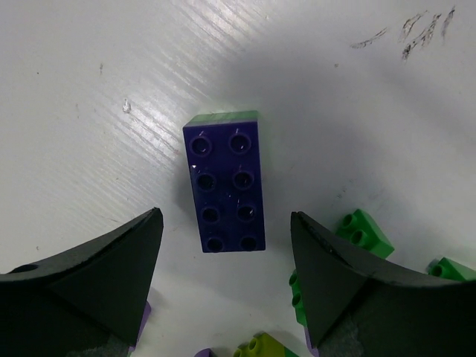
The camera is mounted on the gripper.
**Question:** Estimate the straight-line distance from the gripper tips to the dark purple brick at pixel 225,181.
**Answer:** around 0.028 metres

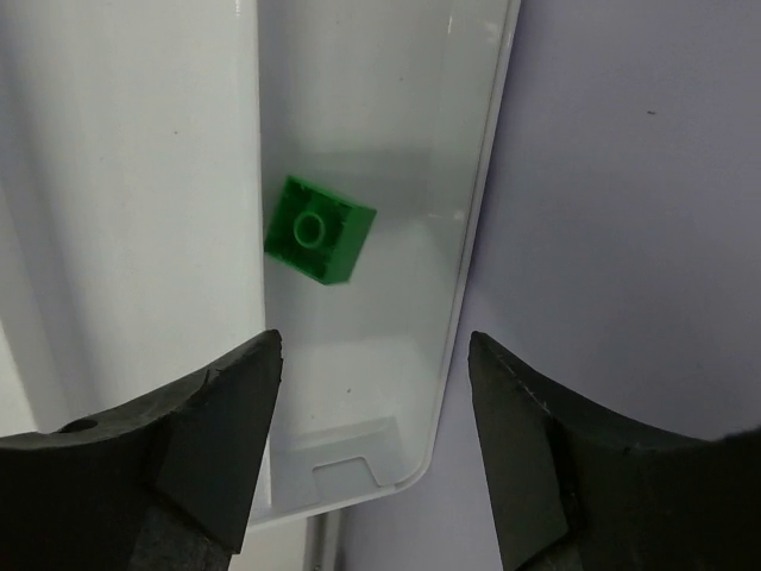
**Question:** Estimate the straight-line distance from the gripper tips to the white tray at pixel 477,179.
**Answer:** around 0.076 metres

